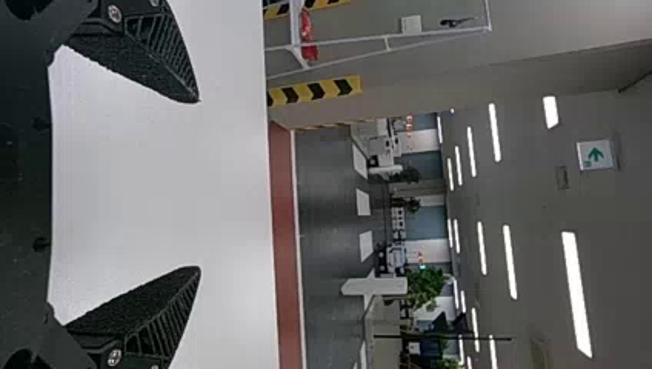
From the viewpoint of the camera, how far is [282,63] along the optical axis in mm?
2323

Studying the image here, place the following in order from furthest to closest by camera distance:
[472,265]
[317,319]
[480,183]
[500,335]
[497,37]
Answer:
[472,265] → [480,183] → [500,335] → [317,319] → [497,37]

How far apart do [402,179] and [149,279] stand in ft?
33.386

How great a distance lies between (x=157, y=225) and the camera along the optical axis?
1.139ft

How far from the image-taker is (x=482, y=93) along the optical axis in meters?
2.449

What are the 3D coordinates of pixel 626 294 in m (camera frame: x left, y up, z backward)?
(-2.388, -0.900, -2.677)

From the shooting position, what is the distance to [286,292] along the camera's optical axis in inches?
109.52

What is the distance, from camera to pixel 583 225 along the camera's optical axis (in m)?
3.262

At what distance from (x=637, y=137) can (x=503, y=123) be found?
3365 millimetres

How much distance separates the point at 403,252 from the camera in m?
9.823

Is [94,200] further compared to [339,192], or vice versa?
[339,192]

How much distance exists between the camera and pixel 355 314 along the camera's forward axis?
18.213 feet

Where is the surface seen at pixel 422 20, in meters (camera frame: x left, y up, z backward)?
(-0.588, 1.048, -2.142)

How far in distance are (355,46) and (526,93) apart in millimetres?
1358

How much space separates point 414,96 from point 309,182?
1.671 m

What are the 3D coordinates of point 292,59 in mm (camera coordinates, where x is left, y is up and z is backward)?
(263, 858, -2305)

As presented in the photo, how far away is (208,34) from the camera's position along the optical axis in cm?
47.0

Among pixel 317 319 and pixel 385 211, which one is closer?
pixel 317 319

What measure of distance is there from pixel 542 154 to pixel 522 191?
3.381ft

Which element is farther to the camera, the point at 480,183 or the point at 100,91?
the point at 480,183

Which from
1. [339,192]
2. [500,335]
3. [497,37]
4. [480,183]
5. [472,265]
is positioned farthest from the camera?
[472,265]

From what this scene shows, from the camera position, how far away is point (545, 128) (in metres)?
3.959

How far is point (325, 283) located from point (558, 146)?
119.90 inches
